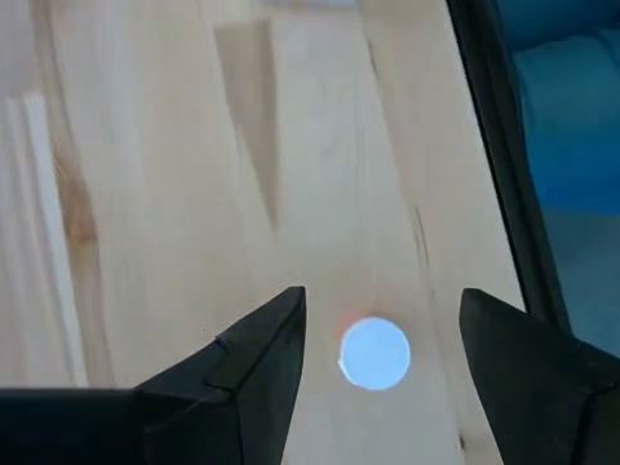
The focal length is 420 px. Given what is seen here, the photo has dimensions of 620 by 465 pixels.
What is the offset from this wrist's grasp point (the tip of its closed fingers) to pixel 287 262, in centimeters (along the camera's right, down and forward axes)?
(-3.3, -0.4, 11.8)

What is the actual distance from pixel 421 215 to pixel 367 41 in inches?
4.08

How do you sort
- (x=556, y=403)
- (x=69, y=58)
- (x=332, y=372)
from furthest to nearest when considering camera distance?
(x=69, y=58) → (x=332, y=372) → (x=556, y=403)

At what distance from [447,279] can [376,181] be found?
0.066 meters

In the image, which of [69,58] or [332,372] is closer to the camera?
[332,372]

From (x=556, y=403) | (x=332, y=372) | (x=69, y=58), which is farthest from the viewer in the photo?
(x=69, y=58)

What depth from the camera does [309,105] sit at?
0.234 metres

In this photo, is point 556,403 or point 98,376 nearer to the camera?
point 556,403

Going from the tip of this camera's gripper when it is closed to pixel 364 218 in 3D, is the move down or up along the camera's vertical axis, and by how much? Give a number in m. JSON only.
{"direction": "up", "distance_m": 0.027}

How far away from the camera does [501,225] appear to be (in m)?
0.224

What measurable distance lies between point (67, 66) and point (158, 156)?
0.070m

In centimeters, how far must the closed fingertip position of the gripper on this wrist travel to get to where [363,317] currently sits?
11.7

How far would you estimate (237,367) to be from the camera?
0.216 ft

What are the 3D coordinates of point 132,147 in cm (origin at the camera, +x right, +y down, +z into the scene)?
(-9.4, -4.5, 23.4)

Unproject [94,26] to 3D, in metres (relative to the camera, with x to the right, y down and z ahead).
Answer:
(-0.117, -0.113, 0.241)

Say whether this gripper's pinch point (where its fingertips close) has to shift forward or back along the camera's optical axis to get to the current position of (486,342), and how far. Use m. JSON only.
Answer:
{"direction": "back", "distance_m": 0.022}

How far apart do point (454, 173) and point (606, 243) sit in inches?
33.89

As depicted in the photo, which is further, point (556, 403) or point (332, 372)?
point (332, 372)

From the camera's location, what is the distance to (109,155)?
0.766 ft

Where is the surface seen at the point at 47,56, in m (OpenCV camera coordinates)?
(-0.140, -0.095, 0.240)

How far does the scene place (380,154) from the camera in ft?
0.755

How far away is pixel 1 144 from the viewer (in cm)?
23.5

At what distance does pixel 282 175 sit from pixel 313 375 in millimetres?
108

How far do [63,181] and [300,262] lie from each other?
0.430 ft

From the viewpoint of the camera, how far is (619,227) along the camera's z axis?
0.863 m

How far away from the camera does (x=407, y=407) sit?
0.216 metres

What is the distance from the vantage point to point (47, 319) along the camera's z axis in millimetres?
225
